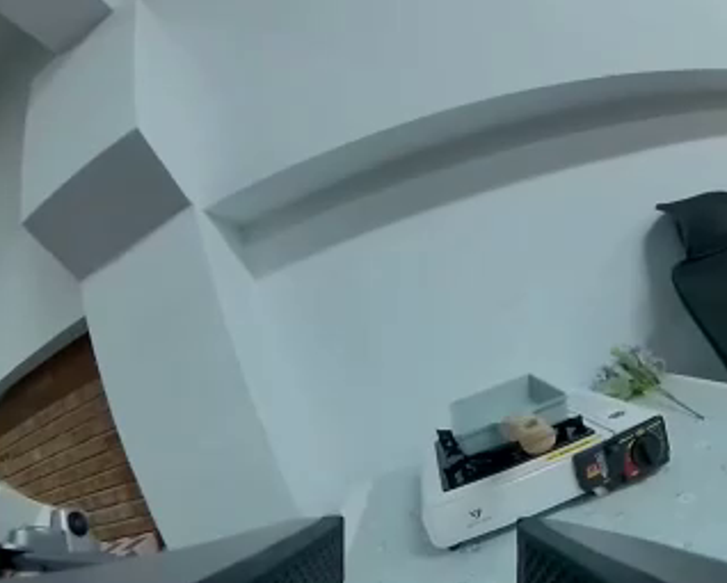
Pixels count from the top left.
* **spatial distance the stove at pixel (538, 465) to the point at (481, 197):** 25.9 inches
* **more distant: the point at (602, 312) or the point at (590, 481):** the point at (602, 312)
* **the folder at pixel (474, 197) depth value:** no folder in this image
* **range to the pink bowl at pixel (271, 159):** no pink bowl in this image
